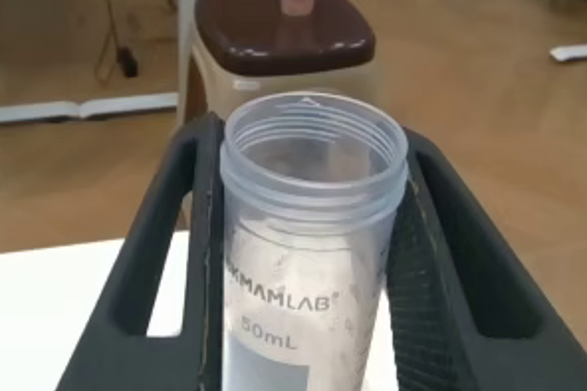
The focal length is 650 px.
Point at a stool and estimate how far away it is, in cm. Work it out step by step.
Position in the image: (266, 54)
Edge pixels: (193, 53), (372, 36)
Apparent size = sqrt((372 - 193)^2 + (53 - 36)^2) = 180 px
Actual size: about 30.9 cm
Distance from the camera = focal length * actual size / apparent size = 650 * 30.9 / 180 = 111.6 cm
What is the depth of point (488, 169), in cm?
156.4
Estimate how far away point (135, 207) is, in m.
1.42
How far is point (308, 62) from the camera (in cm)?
104.7
